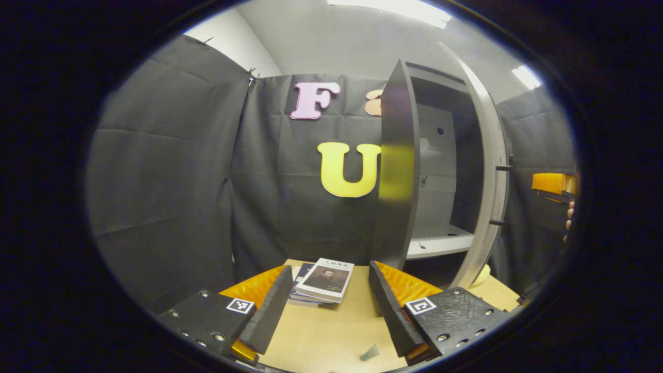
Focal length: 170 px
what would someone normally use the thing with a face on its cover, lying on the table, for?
it looks like a book, so it's normally used for reading.
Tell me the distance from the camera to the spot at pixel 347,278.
0.555 m.
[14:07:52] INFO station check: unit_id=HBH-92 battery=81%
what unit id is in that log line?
it's HBH-92
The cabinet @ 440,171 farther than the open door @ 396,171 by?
0.146 m.
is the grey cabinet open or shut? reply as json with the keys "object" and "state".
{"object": "grey cabinet", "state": "open"}
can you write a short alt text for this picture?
a fisheye view of a two-fingered gripper over a light wooden table, with books, a grey cabinet and colourful letters on a black curtain behind.
